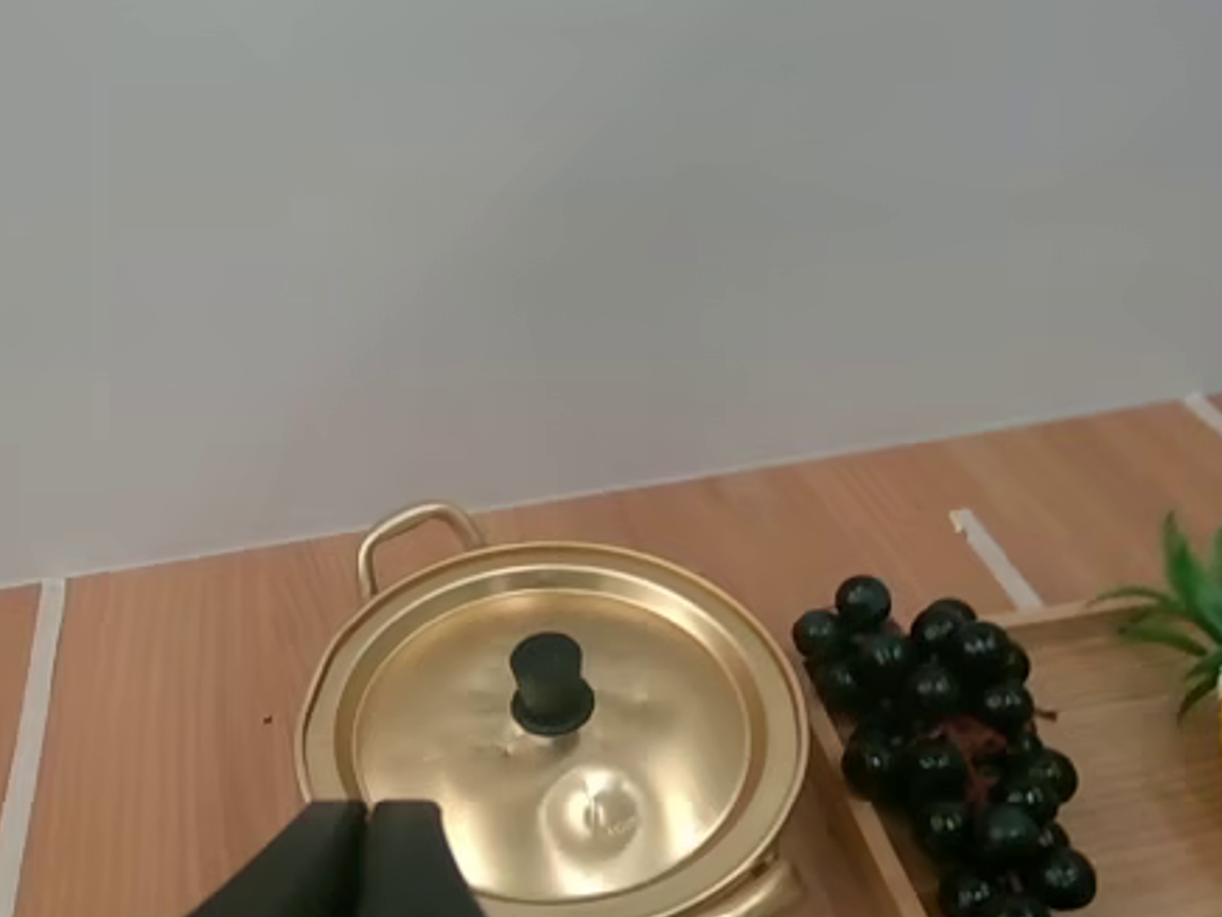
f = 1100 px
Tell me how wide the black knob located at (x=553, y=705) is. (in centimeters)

2 cm wide.

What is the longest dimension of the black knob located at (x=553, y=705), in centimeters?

That's around 3 cm.

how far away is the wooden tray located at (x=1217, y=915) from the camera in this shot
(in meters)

It's about 0.36 m away.

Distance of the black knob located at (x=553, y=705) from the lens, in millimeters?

Around 352 mm.

